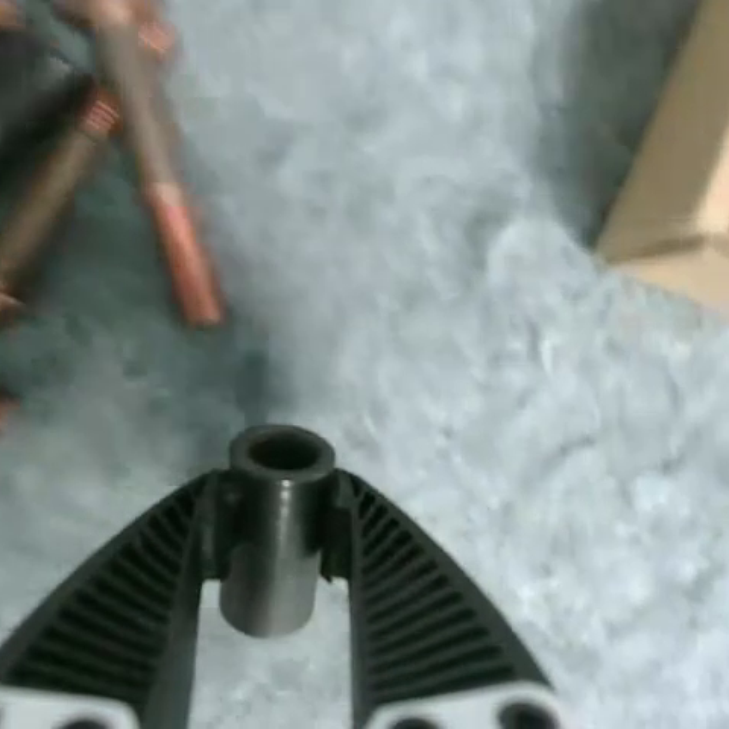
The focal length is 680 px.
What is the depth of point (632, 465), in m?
0.148
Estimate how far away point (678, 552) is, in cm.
14.9
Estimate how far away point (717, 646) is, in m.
0.149
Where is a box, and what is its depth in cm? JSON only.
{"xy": [676, 234], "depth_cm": 11.3}
